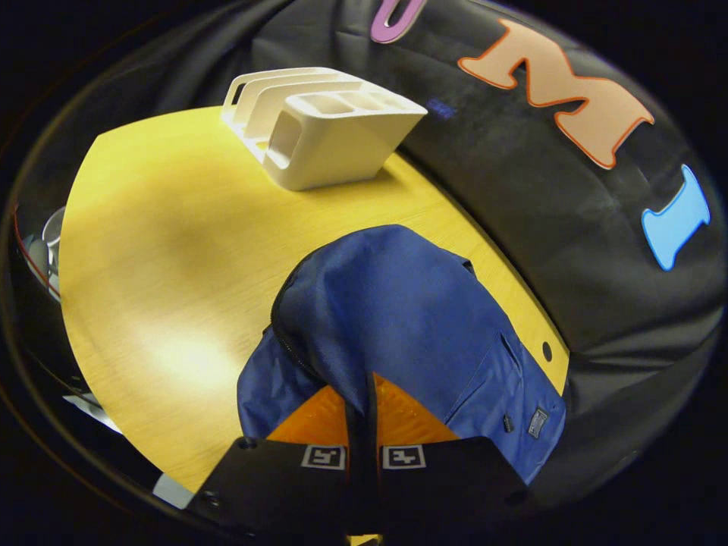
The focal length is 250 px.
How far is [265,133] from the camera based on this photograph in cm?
36.7

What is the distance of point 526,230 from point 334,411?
20.96 inches

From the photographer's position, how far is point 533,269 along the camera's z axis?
18.46 inches

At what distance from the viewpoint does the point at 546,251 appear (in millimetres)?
422

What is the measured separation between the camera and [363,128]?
273mm

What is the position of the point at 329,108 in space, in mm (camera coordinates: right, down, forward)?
(-51, -279, 279)

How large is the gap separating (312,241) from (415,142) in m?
0.41

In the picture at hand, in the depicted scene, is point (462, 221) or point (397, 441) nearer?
point (397, 441)

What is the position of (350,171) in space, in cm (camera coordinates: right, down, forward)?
(-2.2, -19.4, 37.3)

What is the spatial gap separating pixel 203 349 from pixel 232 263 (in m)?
0.11

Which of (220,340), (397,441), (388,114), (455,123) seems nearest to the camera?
(397,441)

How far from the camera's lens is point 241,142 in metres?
0.36

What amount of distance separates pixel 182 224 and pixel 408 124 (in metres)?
0.36

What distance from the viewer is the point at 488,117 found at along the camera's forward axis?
13.28 inches

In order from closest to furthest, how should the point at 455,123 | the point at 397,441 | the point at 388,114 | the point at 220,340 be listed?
the point at 397,441 → the point at 220,340 → the point at 388,114 → the point at 455,123

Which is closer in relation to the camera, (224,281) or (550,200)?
(224,281)

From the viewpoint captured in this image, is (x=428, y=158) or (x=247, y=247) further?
(x=428, y=158)

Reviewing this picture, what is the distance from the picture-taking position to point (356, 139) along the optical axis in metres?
0.29

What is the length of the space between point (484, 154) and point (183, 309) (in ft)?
1.89

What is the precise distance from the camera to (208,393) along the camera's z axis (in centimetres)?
15.7

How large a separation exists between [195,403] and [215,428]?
0.104ft

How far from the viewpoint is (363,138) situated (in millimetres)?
297

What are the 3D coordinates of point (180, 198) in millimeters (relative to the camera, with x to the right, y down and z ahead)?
(-259, -122, 253)
